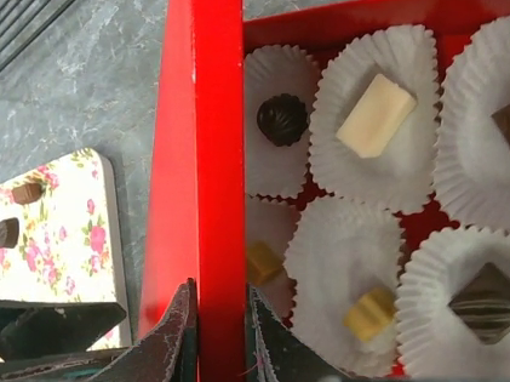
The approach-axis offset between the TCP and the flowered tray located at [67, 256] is 19 cm.
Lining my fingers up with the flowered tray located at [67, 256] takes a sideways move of 15 cm to the left.
